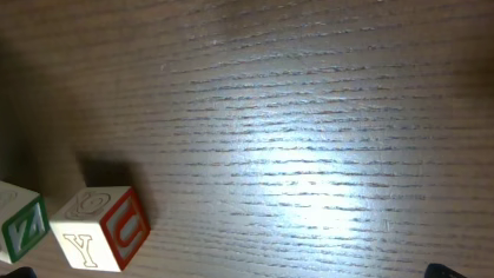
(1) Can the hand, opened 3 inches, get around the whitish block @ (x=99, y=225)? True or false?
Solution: True.
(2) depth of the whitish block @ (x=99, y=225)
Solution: It's roughly 6.4 inches from the lens.
